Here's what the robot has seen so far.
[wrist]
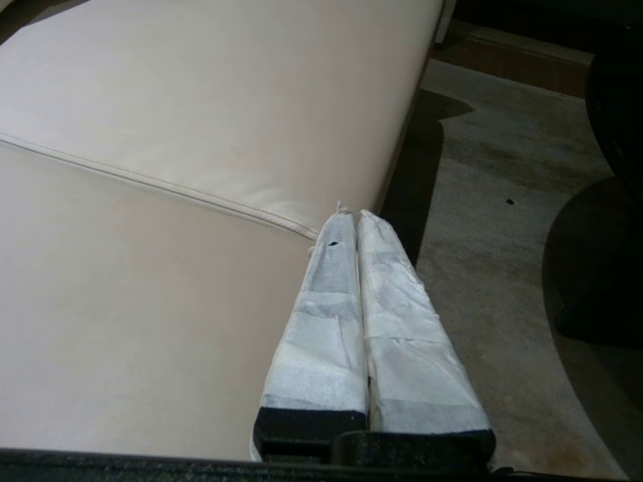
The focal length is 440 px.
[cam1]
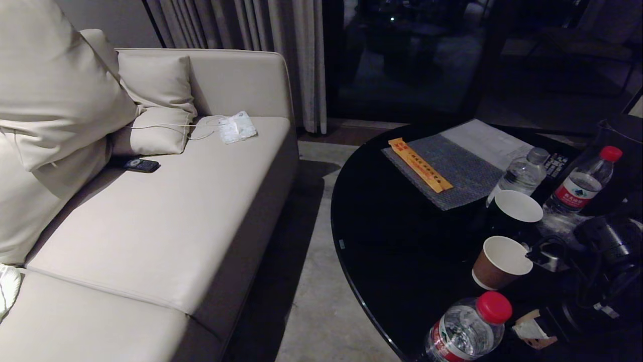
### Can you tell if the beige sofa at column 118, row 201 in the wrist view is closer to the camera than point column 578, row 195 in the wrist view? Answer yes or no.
Yes

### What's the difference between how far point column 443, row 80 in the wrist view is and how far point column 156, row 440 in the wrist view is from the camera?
1148 mm

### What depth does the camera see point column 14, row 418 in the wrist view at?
263 mm

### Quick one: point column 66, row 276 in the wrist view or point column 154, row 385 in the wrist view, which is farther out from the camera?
Point column 66, row 276 in the wrist view

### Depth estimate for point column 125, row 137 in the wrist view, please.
442 mm

